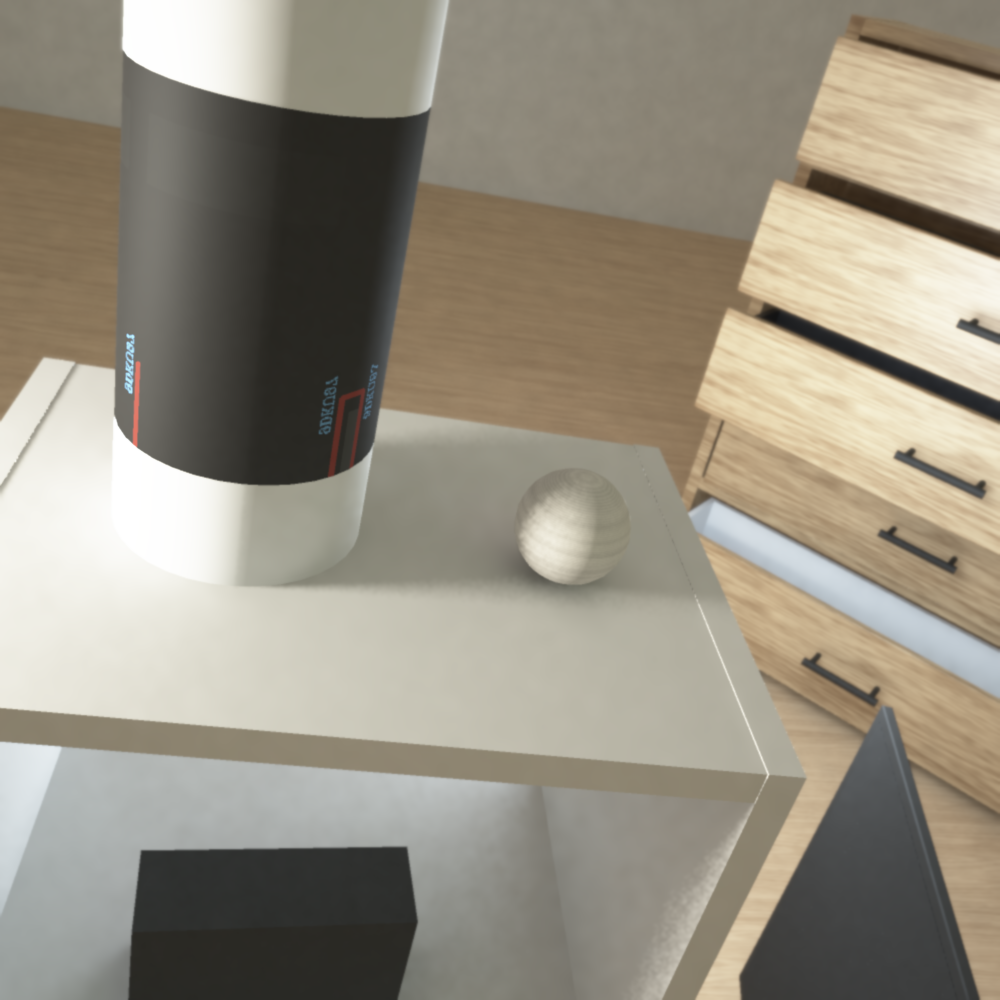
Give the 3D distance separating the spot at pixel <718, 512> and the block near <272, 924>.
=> 124 cm
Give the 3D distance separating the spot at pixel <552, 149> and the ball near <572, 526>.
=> 306 cm
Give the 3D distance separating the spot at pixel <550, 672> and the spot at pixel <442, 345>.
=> 188 cm
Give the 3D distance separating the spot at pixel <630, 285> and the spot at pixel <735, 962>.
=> 204 cm
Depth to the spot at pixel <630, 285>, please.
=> 279 cm
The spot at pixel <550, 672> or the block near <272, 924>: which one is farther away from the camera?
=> the block near <272, 924>
